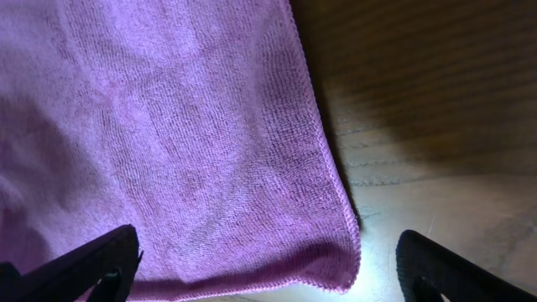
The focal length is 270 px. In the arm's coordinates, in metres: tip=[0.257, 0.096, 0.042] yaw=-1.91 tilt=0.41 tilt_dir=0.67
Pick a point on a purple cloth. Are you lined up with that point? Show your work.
Purple cloth: at (163, 138)
Going straight down, the gripper lands at: (299, 198)
Offset right in the picture ~ -0.084 m
Offset up in the picture ~ 0.025 m
Picture right, in the arm's axes = (cos(yaw), sin(yaw)) = (cos(-1.91), sin(-1.91)) = (-0.333, -0.943)
Picture up, in the arm's axes = (-sin(yaw), cos(yaw)) = (0.943, -0.333)
Move = offset right * picture right + offset up * picture up = -0.084 * (-0.333, -0.943) + 0.025 * (0.943, -0.333) = (0.052, 0.071) m
Target = tip + move = (0.257, 0.096) + (0.052, 0.071) = (0.309, 0.167) m
Length of the move = sqrt(0.052**2 + 0.071**2) = 0.088 m
Lined up (within 0.02 m)? 0.088 >= 0.02, so no
